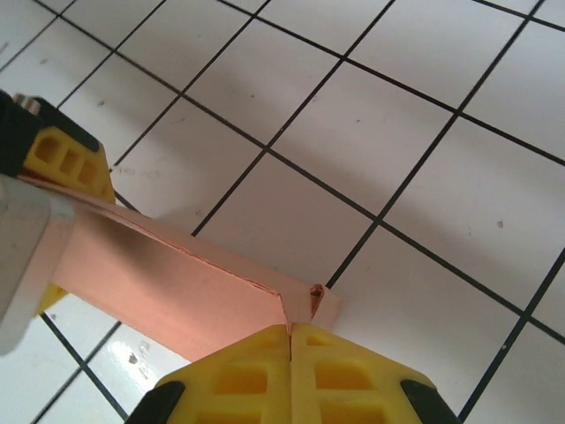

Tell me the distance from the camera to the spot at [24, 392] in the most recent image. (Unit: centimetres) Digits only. 23.9
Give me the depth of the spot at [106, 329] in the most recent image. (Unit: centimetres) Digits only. 24.3
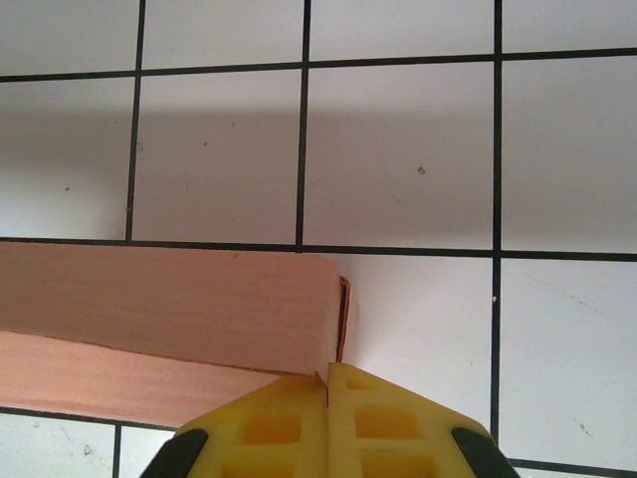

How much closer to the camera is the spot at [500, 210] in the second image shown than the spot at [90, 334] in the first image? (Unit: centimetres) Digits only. 5.0
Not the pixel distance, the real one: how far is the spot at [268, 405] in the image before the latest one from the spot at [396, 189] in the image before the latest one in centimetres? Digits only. 20.4
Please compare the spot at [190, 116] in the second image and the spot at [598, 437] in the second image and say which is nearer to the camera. spot at [598, 437] in the second image
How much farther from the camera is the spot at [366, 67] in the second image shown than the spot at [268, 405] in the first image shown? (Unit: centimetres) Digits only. 15.2
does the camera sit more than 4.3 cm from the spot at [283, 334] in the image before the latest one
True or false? True.
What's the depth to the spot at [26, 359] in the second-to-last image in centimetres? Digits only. 24.7
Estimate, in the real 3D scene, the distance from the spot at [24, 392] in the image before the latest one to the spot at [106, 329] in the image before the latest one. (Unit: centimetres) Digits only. 6.9
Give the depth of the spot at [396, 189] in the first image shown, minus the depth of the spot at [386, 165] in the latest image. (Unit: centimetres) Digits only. 3.4
